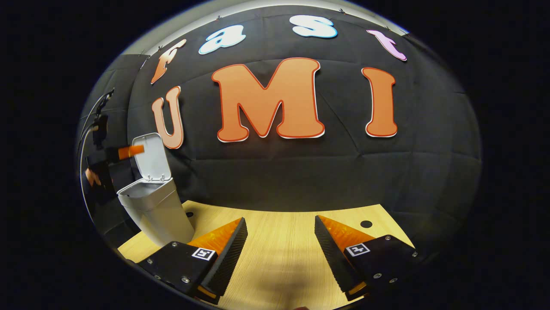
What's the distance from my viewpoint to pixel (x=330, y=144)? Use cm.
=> Estimated at 42.6 centimeters.
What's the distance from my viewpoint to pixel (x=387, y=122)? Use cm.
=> Estimated at 36.0 centimeters.
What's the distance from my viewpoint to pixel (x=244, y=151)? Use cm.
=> Estimated at 46.6 centimeters.
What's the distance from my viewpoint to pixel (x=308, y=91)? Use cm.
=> Estimated at 36.4 centimeters.
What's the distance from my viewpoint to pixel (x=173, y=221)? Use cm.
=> Estimated at 31.6 centimeters.
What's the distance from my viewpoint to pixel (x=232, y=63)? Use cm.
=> Estimated at 35.6 centimeters.
